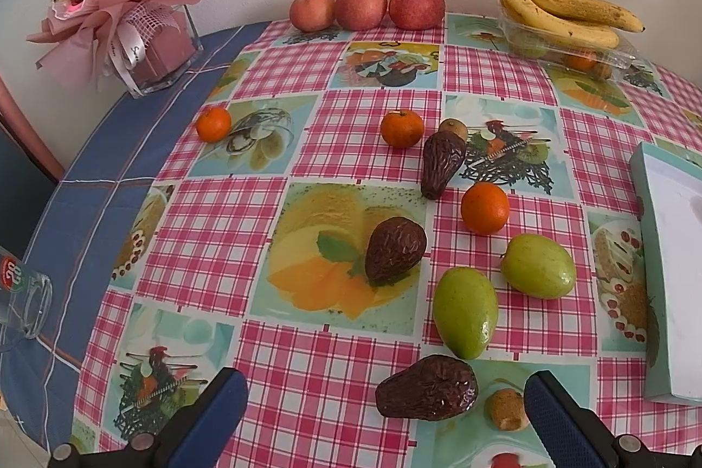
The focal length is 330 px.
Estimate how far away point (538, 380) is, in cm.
9.5
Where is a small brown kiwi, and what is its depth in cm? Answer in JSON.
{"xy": [508, 409], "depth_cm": 16.5}
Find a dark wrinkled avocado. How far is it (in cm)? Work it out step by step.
Location: (427, 394)
Opposite edges: (376, 408), (475, 375)
Size in pixels = sqrt((475 - 376)**2 + (408 - 375)**2) = 104 px
Real size ~ 5.7 cm
Distance = focal length * real size / size in pixels = 330 * 5.7 / 104 = 18.1 cm
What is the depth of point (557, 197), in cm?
24.2
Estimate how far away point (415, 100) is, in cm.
29.9
